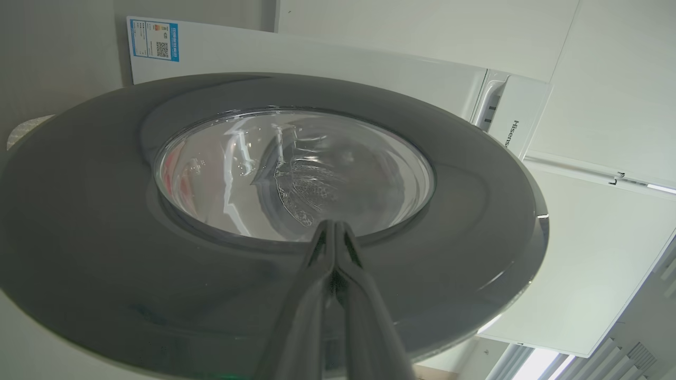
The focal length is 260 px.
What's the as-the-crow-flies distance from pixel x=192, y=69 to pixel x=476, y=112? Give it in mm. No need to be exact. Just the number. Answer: 462
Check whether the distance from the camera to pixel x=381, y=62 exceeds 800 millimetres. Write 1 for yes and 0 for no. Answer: 0
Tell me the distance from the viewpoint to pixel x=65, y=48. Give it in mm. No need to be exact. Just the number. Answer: 371
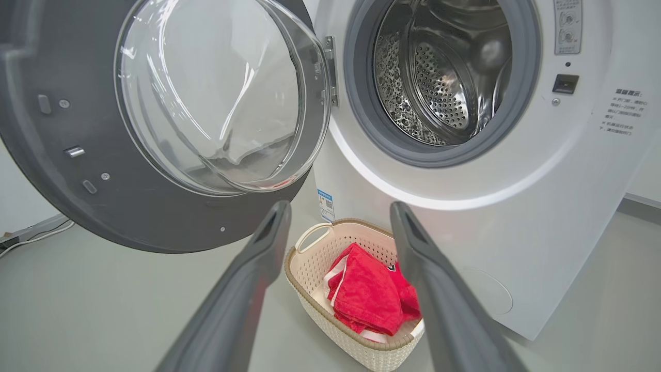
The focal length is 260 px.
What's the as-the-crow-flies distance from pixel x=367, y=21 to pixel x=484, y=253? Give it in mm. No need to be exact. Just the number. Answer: 417
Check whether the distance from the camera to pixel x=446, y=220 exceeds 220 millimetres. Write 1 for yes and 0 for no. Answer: 1
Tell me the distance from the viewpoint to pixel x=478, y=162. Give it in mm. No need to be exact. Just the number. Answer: 380
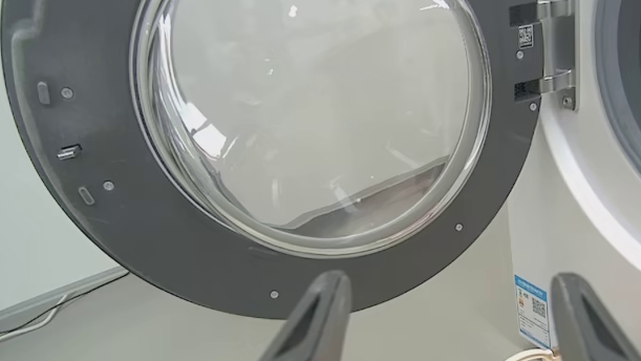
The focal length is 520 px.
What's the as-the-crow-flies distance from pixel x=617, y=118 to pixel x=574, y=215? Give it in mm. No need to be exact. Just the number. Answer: 127
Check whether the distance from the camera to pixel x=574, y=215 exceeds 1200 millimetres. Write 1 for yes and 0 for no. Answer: 0
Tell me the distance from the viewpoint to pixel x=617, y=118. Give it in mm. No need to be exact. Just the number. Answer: 442
